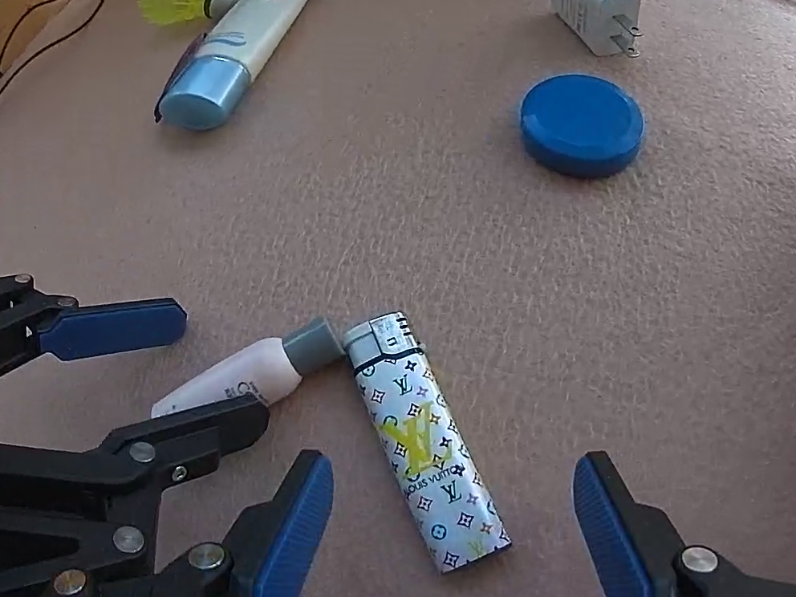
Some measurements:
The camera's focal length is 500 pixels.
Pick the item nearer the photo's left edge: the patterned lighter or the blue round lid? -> the patterned lighter
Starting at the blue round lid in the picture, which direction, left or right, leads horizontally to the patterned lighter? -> left
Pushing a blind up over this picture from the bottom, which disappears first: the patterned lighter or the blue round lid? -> the patterned lighter
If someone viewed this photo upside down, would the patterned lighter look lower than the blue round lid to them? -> no
